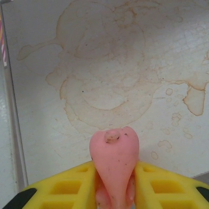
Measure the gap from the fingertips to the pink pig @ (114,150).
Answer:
Roughly 1.6 cm.
